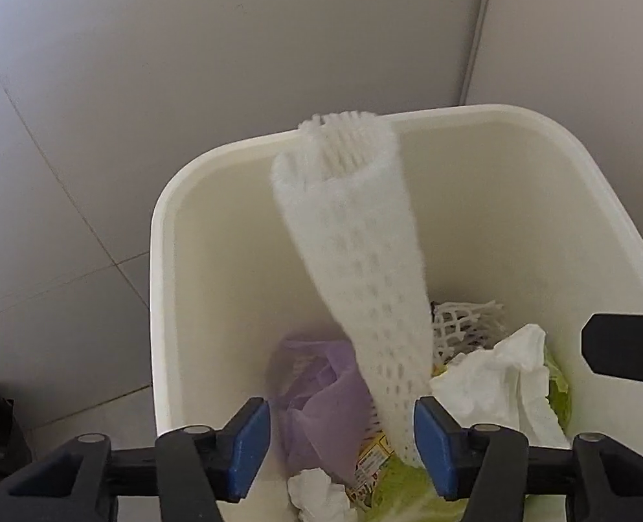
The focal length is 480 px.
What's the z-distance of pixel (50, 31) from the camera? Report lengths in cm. 24.0 centimetres
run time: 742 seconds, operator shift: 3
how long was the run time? 742 seconds
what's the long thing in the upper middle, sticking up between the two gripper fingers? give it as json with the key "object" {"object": "white foam netting sleeve"}
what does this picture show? it shows a gripper with blue pads over an open cream bin holding a white foam net and other bits of rubbish.
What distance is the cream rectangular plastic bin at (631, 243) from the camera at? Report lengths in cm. 18.6 centimetres
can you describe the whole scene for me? a cream plastic bin with rounded corners sits on a pale tiled floor, seen from above. inside are a white foam net sleeve, a crumpled purple bag, white tissues, some leafy green bits and a piece of yellow printed packaging. two black gripper fingers with blue pads reach in from the bottom of the view.
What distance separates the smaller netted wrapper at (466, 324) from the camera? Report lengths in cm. 33.4 centimetres
